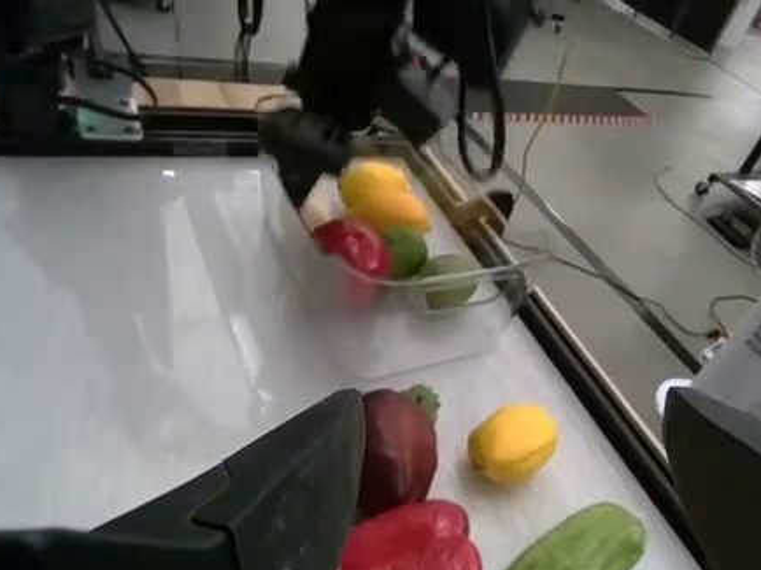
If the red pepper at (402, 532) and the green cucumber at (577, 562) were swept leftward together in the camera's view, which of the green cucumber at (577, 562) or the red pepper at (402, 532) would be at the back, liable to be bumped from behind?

The green cucumber.

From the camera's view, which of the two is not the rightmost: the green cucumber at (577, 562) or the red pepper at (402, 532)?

The red pepper.

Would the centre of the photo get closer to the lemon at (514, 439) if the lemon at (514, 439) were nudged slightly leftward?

Yes.

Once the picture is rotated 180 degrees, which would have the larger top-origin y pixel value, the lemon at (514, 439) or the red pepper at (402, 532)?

The lemon.

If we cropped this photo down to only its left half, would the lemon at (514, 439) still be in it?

No.

